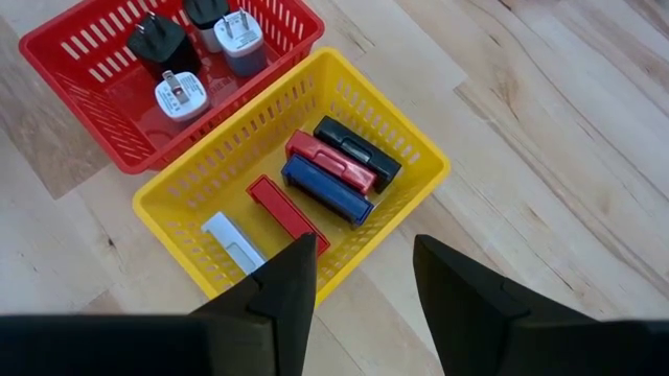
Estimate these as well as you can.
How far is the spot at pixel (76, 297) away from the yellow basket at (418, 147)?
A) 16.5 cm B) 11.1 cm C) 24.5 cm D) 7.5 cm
C) 24.5 cm

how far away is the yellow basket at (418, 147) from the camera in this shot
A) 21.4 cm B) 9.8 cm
A) 21.4 cm

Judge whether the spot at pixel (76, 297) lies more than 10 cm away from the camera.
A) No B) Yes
B) Yes

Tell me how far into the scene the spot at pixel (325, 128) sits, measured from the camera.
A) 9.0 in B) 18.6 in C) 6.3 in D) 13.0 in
A) 9.0 in

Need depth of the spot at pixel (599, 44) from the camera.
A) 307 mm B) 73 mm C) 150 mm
A) 307 mm

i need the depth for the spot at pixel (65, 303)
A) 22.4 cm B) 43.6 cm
A) 22.4 cm

